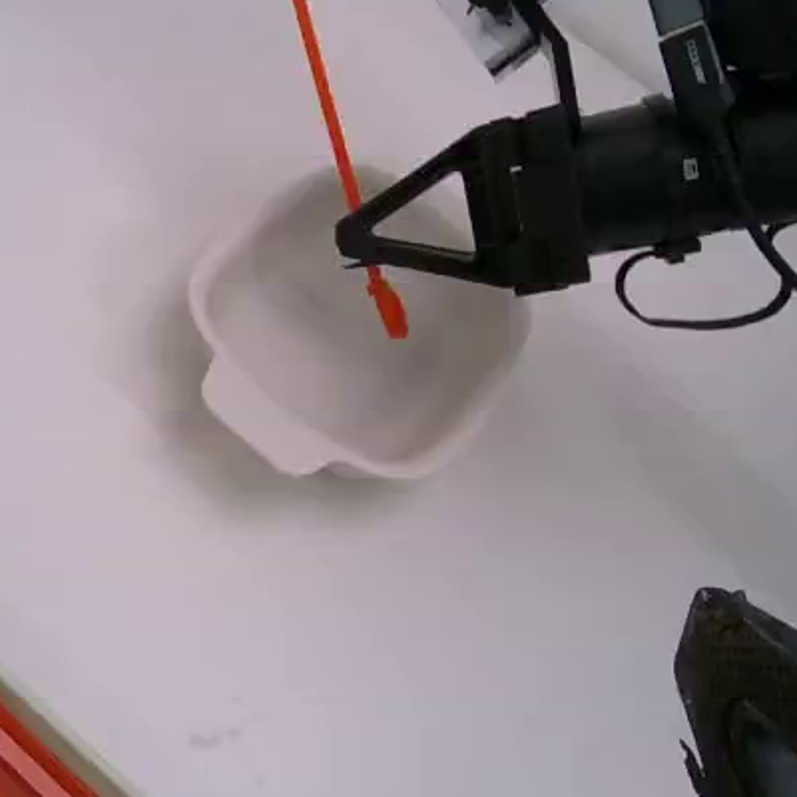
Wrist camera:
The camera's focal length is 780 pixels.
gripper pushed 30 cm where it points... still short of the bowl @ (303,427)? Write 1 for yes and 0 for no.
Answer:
0
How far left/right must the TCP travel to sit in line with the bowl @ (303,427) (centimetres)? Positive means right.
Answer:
+0.2
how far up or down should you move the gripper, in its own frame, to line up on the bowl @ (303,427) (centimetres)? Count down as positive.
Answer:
+9.1
